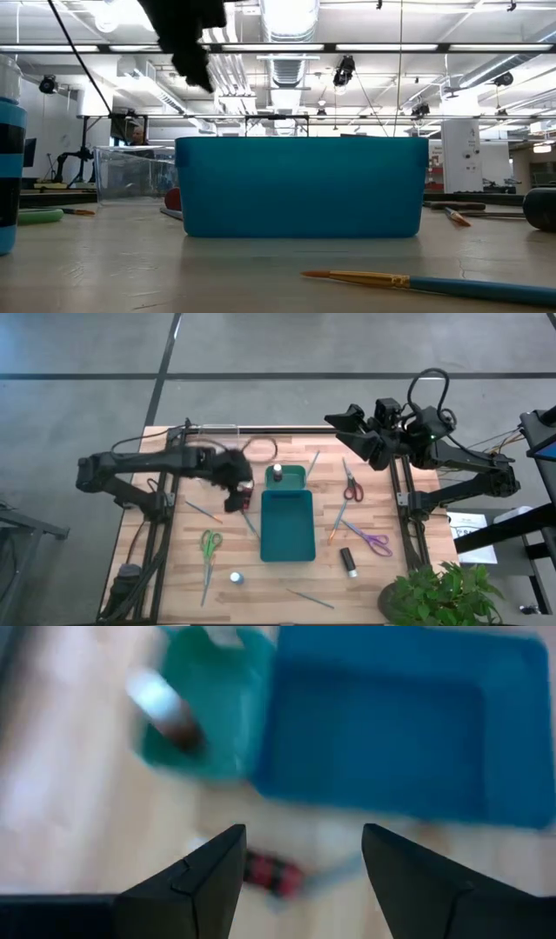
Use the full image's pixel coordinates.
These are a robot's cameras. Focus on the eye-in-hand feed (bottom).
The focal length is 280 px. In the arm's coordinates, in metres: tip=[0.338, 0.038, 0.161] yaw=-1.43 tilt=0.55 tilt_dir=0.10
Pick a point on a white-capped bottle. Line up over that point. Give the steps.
White-capped bottle: pixel (165, 708)
Spot straight below the gripper: (287, 838)
Offset right in the picture: about -0.093 m
Offset up in the picture: about 0.094 m
Picture right, in the arm's axes = (cos(yaw), sin(yaw)) = (cos(-1.43), sin(-1.43)) = (0.140, -0.990)
Picture up, in the arm's axes = (-sin(yaw), cos(yaw)) = (0.990, 0.140)
Move = offset right * picture right + offset up * picture up = -0.093 * (0.140, -0.990) + 0.094 * (0.990, 0.140) = (0.080, 0.105) m
Target = tip + move = (0.338, 0.038) + (0.080, 0.105) = (0.418, 0.143) m
Distance to move = sqrt(0.080^2 + 0.105^2) = 0.132 m
Lined up before the move (within 0.02 m)? 0.132 >= 0.02, so no
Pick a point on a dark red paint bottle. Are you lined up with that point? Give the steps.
Dark red paint bottle: pixel (273, 873)
Spot straight below the gripper: (287, 838)
Offset right in the picture: about -0.013 m
Offset up in the picture: about -0.032 m
Picture right, in the arm's axes = (cos(yaw), sin(yaw)) = (cos(-1.43), sin(-1.43)) = (0.140, -0.990)
Picture up, in the arm's axes = (-sin(yaw), cos(yaw)) = (0.990, 0.140)
Move = offset right * picture right + offset up * picture up = -0.013 * (0.140, -0.990) + (-0.032) * (0.990, 0.140) = (-0.034, 0.008) m
Target = tip + move = (0.338, 0.038) + (-0.034, 0.008) = (0.304, 0.046) m
Distance to move = sqrt((-0.034)^2 + 0.008^2) = 0.035 m
Lined up (within 0.02 m)? 0.035 >= 0.02, so no
